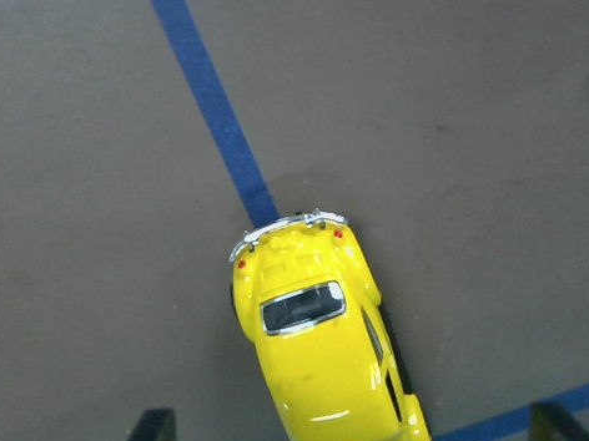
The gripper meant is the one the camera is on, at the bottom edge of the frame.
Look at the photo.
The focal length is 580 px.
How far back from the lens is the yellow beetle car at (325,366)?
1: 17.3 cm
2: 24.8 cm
1
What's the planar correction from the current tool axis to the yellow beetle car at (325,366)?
Left 0.6 cm; up 1.0 cm.
